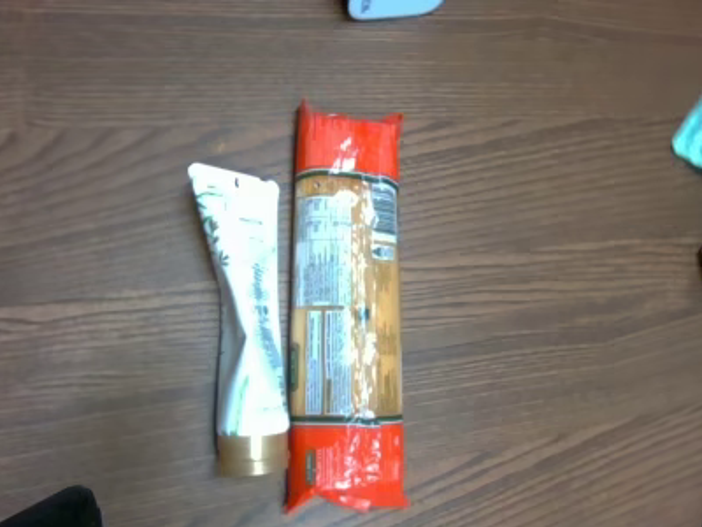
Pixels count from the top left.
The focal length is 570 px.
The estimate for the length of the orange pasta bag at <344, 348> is 29 cm.
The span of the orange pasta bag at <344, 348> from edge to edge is 8 cm.
